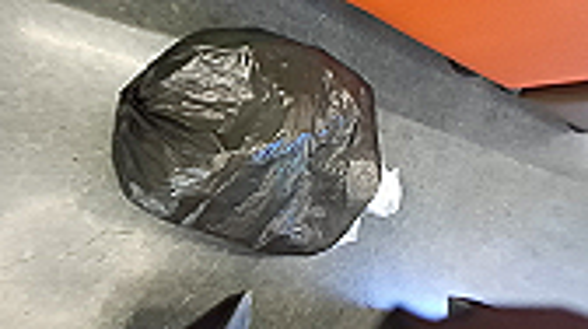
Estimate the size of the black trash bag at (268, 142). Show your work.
Physical size ≈ 32.0 cm
Edge pixels: (125, 96), (378, 177)
Size in pixels = √((378 − 125)² + (177 − 96)²) = 266 px
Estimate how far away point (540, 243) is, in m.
1.057
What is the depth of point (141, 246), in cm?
48.9
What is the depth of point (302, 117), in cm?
37.3
